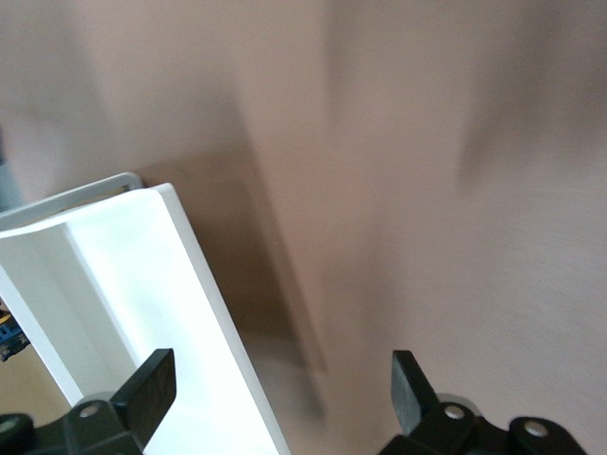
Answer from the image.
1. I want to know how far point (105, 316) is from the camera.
Close to 38.7 centimetres.
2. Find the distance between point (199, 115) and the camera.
Around 31.6 centimetres.
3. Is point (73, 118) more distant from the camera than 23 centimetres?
yes
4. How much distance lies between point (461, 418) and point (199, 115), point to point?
roughly 29.6 centimetres
